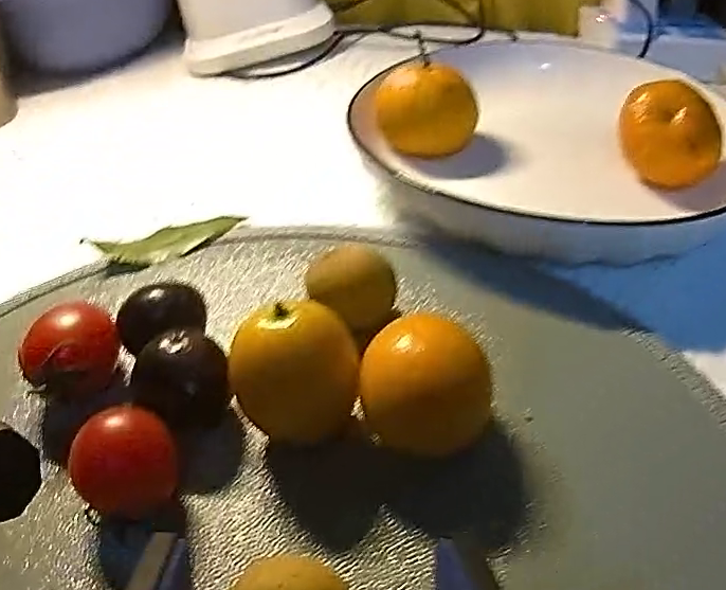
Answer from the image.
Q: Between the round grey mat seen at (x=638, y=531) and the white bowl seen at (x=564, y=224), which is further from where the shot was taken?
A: the white bowl
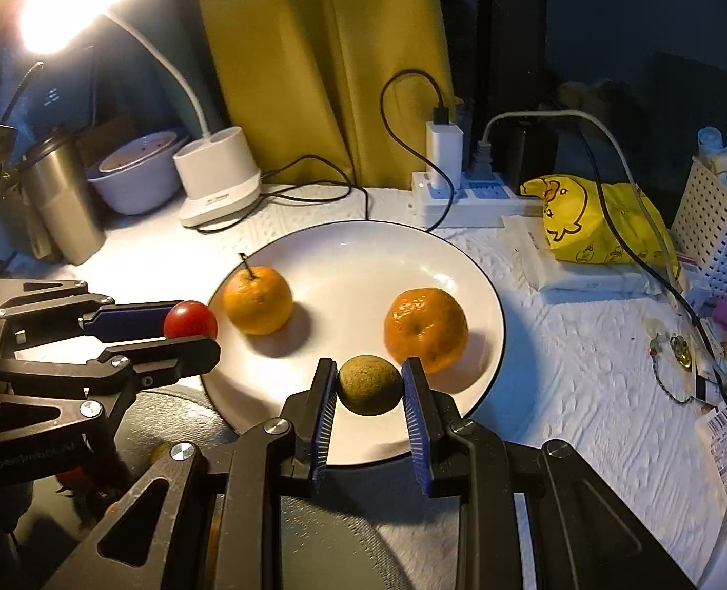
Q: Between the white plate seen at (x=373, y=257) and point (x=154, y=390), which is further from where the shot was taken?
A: the white plate seen at (x=373, y=257)
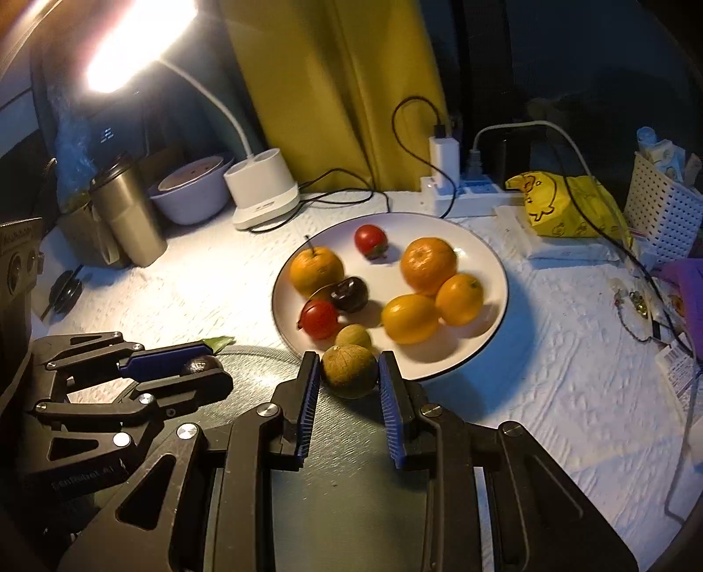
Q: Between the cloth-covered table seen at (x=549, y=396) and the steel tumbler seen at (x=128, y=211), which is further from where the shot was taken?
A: the steel tumbler
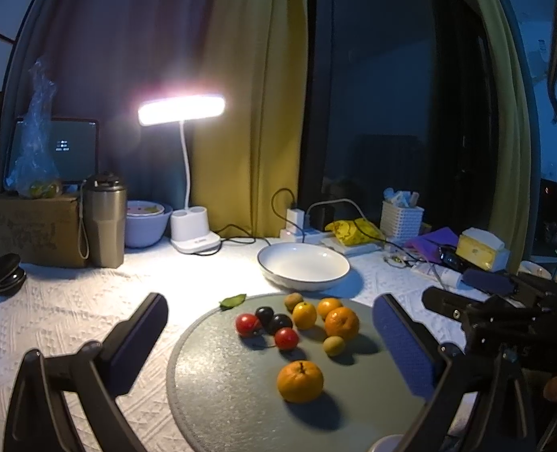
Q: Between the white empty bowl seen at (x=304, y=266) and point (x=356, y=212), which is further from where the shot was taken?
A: point (x=356, y=212)
